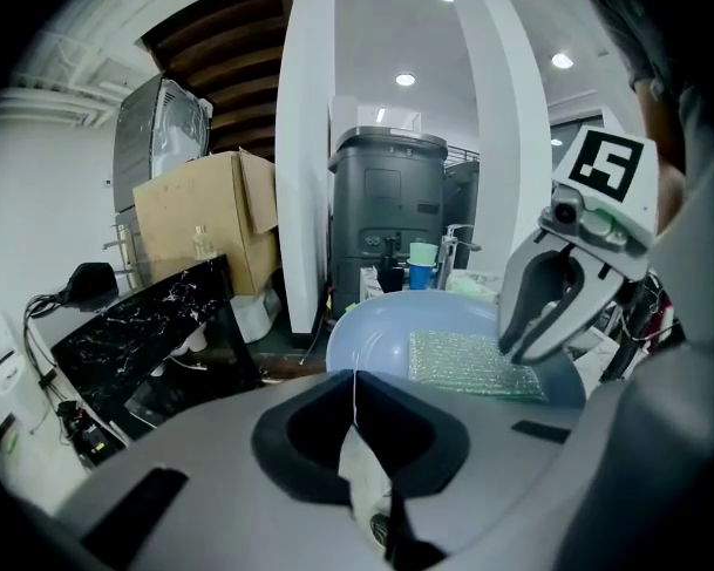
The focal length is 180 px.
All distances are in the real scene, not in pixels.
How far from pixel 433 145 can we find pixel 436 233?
408mm

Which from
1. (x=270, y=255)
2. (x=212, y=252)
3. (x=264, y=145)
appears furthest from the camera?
(x=264, y=145)

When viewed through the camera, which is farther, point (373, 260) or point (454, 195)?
point (454, 195)

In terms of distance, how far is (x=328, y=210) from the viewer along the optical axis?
1.470m

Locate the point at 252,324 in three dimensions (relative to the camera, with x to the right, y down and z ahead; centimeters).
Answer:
(-58.8, 21.8, 89.7)

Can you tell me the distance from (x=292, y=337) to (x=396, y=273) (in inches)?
27.01

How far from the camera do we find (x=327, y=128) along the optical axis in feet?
4.525

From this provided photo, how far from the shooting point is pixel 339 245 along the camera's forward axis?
826 mm

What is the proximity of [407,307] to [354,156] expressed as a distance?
2.328 feet

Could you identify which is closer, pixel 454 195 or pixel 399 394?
pixel 399 394

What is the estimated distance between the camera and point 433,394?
70 mm

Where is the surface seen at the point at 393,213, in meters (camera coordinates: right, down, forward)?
(0.161, -0.317, 0.744)

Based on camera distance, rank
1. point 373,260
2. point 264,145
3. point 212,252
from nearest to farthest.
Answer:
point 212,252
point 373,260
point 264,145

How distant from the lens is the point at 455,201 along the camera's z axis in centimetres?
96.3

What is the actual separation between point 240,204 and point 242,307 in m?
0.595

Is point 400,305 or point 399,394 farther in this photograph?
point 400,305

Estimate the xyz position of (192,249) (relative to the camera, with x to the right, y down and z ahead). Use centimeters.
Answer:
(-48.7, -11.0, 40.6)

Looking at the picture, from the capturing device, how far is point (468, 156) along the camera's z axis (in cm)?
405.8

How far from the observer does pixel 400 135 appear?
0.576 m

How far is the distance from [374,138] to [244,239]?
24.94 inches

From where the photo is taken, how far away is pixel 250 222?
50.4cm

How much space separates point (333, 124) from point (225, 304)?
6.125ft

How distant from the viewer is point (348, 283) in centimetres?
86.0
